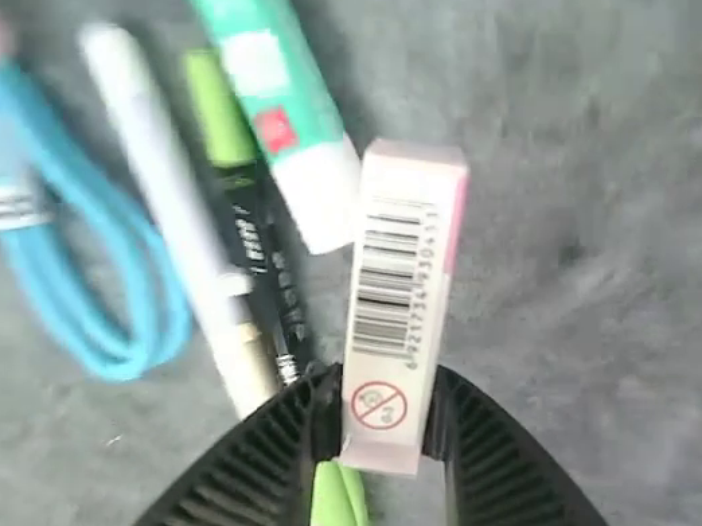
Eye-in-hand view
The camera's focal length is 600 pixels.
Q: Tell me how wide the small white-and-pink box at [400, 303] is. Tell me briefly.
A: To fit around the small white-and-pink box at [400, 303], the fingers should spread 1.7cm.
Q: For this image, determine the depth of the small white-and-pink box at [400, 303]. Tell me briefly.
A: The small white-and-pink box at [400, 303] has a depth from the camera of 10.5cm.
